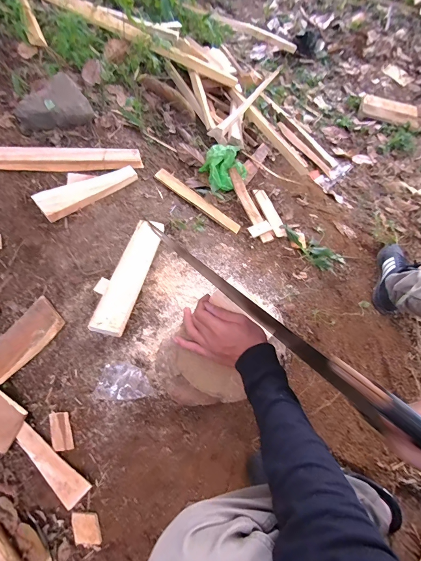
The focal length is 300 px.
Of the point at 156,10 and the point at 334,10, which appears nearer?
the point at 156,10

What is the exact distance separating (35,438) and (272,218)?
2.761 ft

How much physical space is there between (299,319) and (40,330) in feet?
1.97

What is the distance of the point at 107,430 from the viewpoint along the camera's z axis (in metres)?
0.59

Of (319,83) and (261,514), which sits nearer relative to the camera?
(261,514)

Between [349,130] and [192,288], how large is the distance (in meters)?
1.37

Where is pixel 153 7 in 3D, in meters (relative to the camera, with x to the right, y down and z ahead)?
(-0.239, -1.139, 1.232)

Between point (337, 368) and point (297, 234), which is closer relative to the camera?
point (337, 368)

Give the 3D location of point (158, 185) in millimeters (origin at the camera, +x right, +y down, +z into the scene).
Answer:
(-147, -268, 832)

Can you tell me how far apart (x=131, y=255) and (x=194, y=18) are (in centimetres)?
149.9

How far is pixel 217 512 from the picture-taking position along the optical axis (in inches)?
11.53

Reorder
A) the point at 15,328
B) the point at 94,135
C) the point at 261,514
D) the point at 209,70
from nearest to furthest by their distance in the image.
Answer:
the point at 261,514 < the point at 15,328 < the point at 94,135 < the point at 209,70

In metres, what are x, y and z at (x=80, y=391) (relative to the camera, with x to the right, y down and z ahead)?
(-0.267, 0.228, 0.609)

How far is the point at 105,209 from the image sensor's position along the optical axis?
74.5 centimetres

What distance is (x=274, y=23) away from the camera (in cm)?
199.1

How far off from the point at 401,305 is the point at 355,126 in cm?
115.2

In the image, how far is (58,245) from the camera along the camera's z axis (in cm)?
69.0

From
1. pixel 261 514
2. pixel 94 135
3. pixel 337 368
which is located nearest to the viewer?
pixel 261 514

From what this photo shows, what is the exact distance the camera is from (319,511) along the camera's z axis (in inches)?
10.38

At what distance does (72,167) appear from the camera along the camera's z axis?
2.459 ft

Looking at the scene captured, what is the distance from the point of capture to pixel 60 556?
61.0cm

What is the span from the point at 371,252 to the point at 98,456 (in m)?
1.00

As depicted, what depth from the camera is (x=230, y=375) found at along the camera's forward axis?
49.0cm
